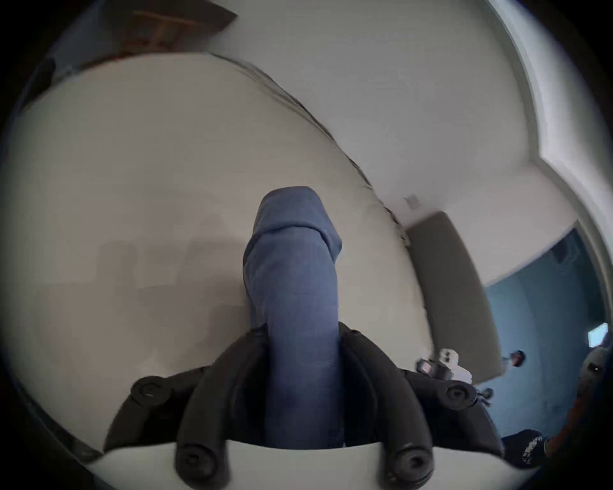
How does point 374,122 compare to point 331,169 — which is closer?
point 331,169

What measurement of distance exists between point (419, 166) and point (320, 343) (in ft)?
5.179

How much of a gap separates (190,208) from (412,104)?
4.621 ft

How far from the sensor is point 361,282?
1.608 feet

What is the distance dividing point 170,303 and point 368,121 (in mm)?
1378

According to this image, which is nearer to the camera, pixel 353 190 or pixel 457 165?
pixel 353 190

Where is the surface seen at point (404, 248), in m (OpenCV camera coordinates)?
(0.789, 0.024, 1.341)

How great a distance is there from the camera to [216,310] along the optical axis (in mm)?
188

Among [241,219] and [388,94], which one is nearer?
[241,219]

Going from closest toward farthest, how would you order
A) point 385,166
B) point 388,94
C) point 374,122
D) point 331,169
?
point 331,169 → point 388,94 → point 374,122 → point 385,166

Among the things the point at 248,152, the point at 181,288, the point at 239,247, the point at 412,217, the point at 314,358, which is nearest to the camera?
the point at 314,358

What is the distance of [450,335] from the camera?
875mm

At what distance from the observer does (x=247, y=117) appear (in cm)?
41.4

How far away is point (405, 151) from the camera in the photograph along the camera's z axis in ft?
3.697

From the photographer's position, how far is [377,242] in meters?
0.779

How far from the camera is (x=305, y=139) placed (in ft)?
2.221

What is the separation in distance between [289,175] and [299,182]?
0.120 ft

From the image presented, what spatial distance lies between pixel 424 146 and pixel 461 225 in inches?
32.76

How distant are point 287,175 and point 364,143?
1.023 metres

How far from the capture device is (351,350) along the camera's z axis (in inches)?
3.07

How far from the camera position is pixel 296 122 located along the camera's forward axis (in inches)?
27.94

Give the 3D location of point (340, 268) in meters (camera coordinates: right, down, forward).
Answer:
(0.081, 0.056, 0.431)

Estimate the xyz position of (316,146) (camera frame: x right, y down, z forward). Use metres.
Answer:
(0.043, -0.452, 0.745)
